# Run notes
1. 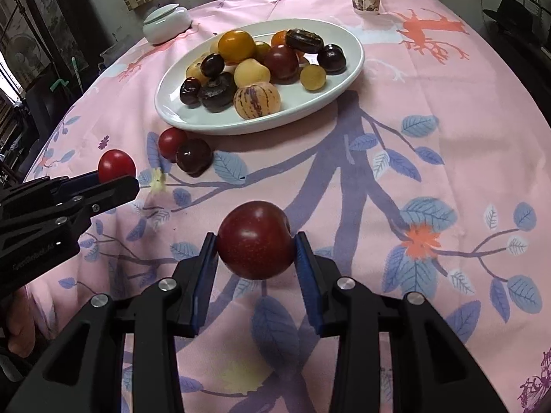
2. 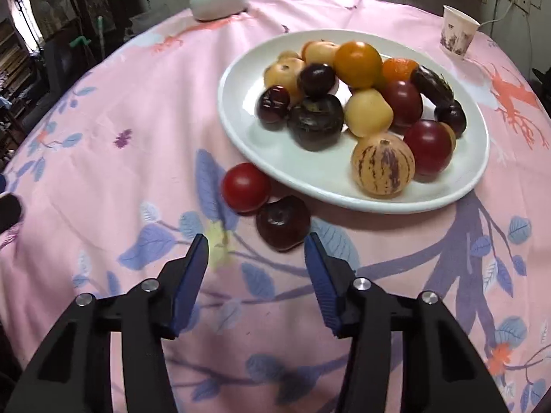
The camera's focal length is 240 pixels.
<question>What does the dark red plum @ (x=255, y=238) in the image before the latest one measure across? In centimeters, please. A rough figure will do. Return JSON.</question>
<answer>{"value_cm": 4}</answer>
